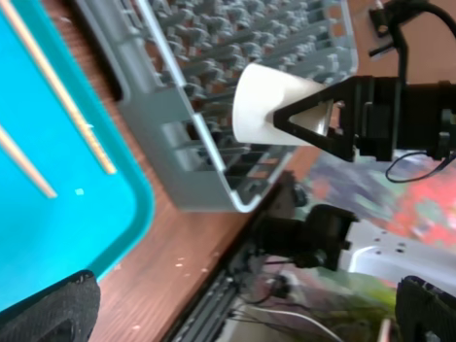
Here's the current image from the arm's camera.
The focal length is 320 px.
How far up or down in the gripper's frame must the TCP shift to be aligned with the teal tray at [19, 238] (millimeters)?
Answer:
Down by 98 millimeters.
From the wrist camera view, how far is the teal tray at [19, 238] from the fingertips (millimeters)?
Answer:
270 millimeters.
